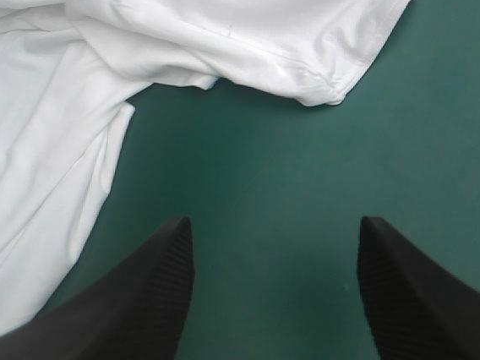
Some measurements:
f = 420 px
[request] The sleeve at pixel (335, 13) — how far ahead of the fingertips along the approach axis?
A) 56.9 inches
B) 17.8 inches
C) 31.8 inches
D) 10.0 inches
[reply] D
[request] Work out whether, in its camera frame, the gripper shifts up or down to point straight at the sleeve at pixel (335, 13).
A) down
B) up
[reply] B
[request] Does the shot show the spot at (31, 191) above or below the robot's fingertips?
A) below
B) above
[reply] B
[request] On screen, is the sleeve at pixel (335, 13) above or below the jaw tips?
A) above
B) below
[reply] A
